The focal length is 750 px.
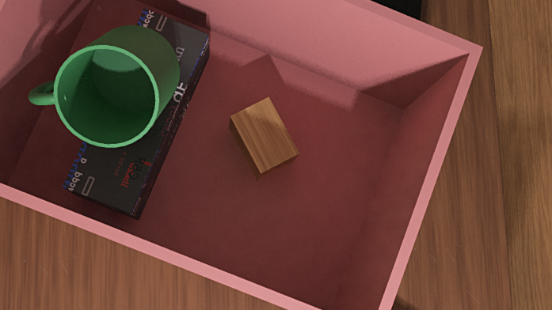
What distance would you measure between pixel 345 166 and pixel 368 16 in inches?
9.02

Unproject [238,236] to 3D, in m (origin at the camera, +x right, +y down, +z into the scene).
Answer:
(-0.039, 0.086, 0.800)

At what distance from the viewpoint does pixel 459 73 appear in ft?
2.069

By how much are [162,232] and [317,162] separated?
0.595ft

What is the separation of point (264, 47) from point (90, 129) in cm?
24.2

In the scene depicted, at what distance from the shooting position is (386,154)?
0.828 meters

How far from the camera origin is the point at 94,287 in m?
0.782

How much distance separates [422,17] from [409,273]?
0.292 metres

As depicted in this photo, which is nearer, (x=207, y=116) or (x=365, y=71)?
(x=365, y=71)

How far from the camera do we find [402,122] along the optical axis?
0.813 metres

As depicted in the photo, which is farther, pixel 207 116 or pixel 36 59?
pixel 207 116

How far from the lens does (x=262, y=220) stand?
31.68 inches

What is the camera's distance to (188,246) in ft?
2.604

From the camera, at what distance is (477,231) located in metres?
0.826

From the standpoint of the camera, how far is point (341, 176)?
2.690 ft

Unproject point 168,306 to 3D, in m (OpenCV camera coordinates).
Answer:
(-0.112, 0.157, 0.785)

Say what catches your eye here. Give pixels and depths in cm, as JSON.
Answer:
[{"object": "mug", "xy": [113, 86], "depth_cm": 72.4}, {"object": "block", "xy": [263, 138], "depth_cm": 75.8}]
